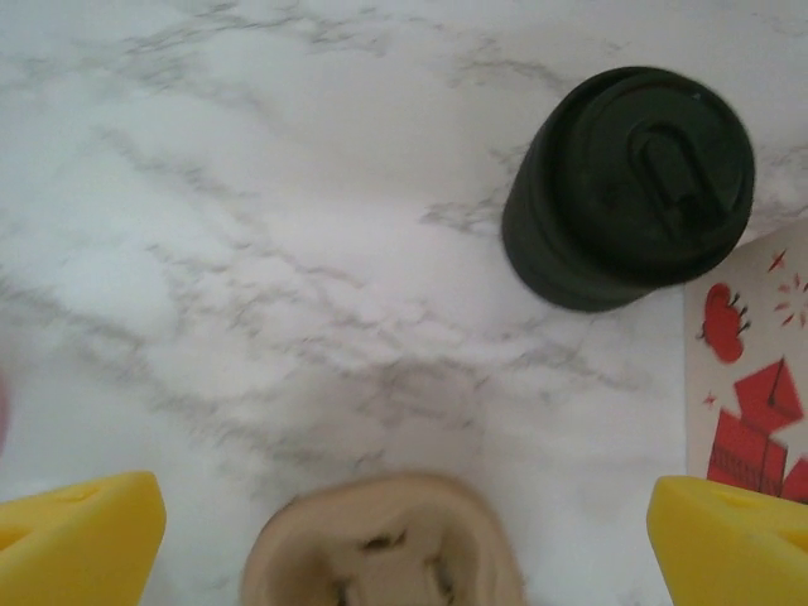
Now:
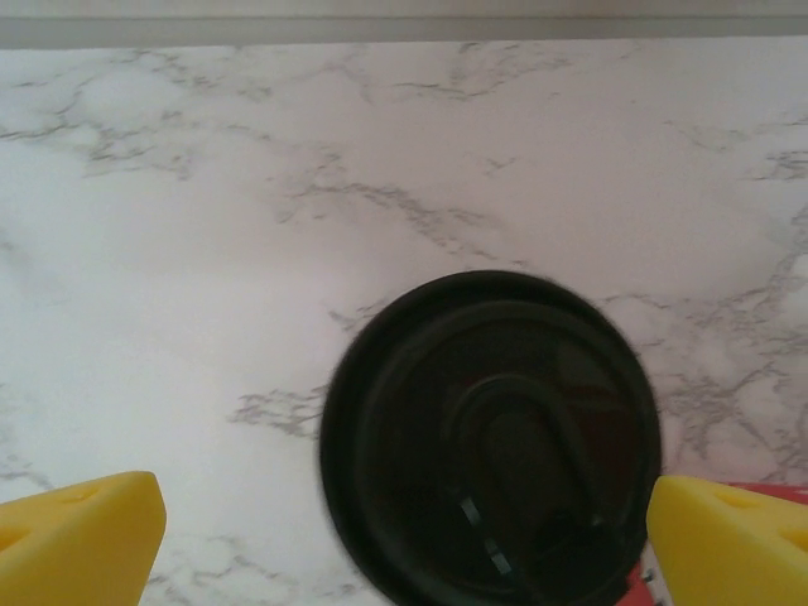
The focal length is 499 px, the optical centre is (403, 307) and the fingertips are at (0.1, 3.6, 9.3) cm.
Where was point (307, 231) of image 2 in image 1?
[471, 94]
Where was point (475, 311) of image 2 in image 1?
[638, 81]
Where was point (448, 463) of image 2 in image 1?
[625, 165]
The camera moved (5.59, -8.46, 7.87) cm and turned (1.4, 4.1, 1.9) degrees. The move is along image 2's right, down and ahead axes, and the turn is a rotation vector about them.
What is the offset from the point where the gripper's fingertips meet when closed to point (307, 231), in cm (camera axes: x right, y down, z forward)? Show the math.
Same point in image 1: (471, 94)
Lens distortion: small
Without the rotation = (471, 94) rotated by (-1.4, -4.1, -1.9) degrees = (428, 108)
Disparity in y = 108 - 231 = -123 px
Pixels from centre = 108 - 307 = -199 px
Depth = (focal length * move down - pixels from centre * move ahead) / disparity = (499 * (-8.46) - (-199) * 7.87) / (-123) = (-4221.54 - (-1566.13)) / (-123) = -2655.41 / (-123) = 21.6 cm
Right of the camera = (x - centre x) * depth / focal length = (307 - 403) * 21.6 / 499 = -4.2 cm
Down from the camera = (y - centre y) * depth / focal length = (231 - 307) * 21.6 / 499 = -3.3 cm
From the fingertips = (right, down, depth) - fingertips = (-4.2, -3.3, 21.6) - (0.1, 3.6, 9.3) = (-4.3, -6.9, 12.3) cm
Is that point where the fingertips would close? no
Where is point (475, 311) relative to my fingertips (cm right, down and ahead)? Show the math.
Same point in image 1: (638, 81)
Lens distortion: small
Without the rotation = (638, 81) rotated by (-1.4, -4.1, -1.9) degrees = (587, 95)
Disparity in y = 95 - 311 = -216 px
Pixels from centre = 95 - 307 = -212 px
Depth = (focal length * move down - pixels from centre * move ahead) / disparity = (499 * (-8.46) - (-212) * 7.87) / (-216) = (-4221.54 - (-1668.44)) / (-216) = -2553.1 / (-216) = 11.8 cm
Right of the camera = (x - centre x) * depth / focal length = (475 - 403) * 11.8 / 499 = 1.7 cm
Down from the camera = (y - centre y) * depth / focal length = (311 - 307) * 11.8 / 499 = 0.1 cm
From the fingertips = (right, down, depth) - fingertips = (1.7, 0.1, 11.8) - (0.1, 3.6, 9.3) = (1.6, -3.5, 2.5) cm
Is that point where the fingertips would close? no
